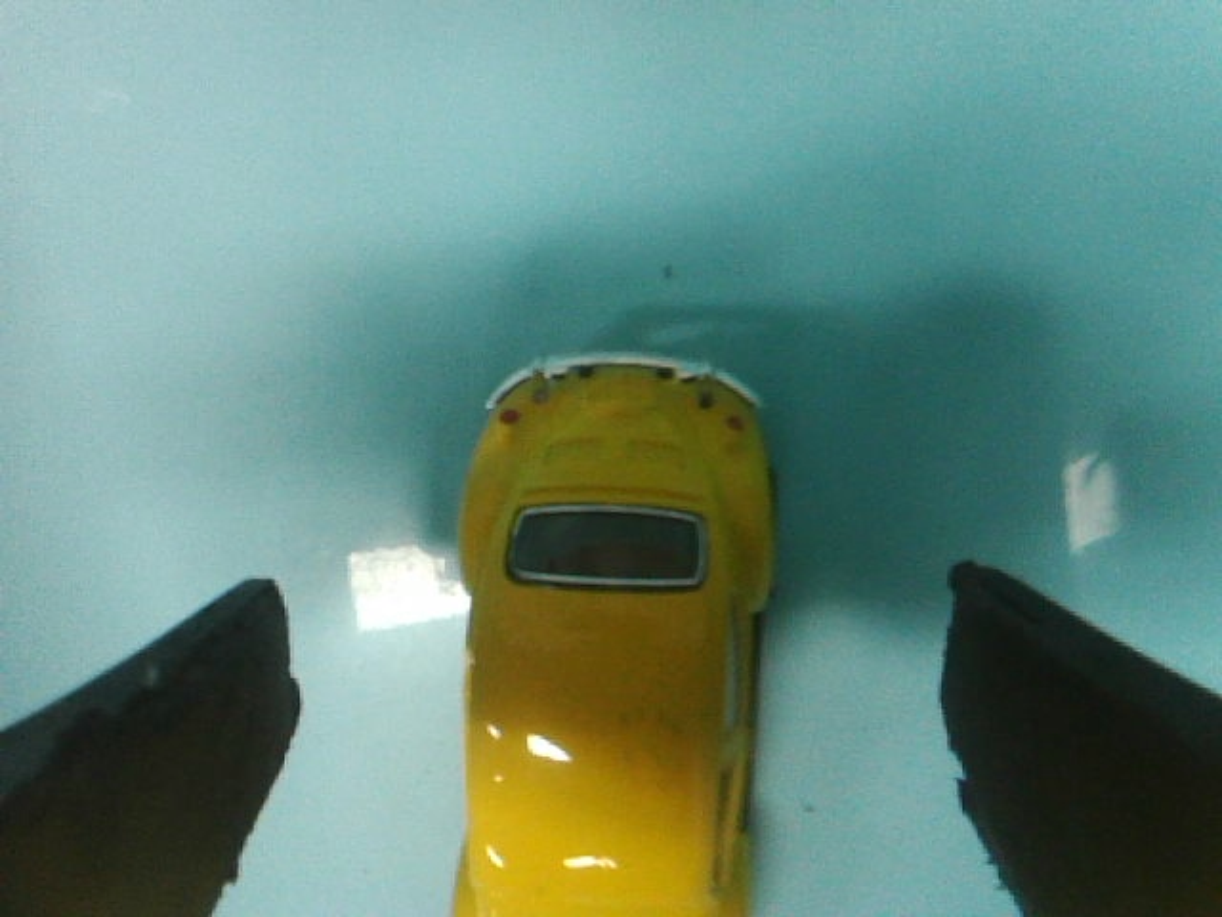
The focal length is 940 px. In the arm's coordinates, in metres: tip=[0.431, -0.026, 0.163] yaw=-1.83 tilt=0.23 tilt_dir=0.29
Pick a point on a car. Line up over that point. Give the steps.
Car: pixel (617, 526)
Where the gripper would land: (609, 687)
Gap right in the image ≈ 0.001 m
Gap up in the image ≈ 0.021 m
Image right, in the arm's axes = (cos(yaw), sin(yaw)) = (cos(-1.83), sin(-1.83)) = (-0.256, -0.967)
Image up, in the arm's axes = (-sin(yaw), cos(yaw)) = (0.967, -0.256)
Move = gap right * image right + gap up * image up = 0.001 * (-0.256, -0.967) + 0.021 * (0.967, -0.256) = (0.020, -0.006) m
Target = tip + move = (0.431, -0.026) + (0.020, -0.006) = (0.451, -0.032) m
Length of the move = sqrt(0.020^2 + (-0.006)^2) = 0.021 m
Lined up before moving (within 0.02 m)? 0.021 >= 0.02, so no
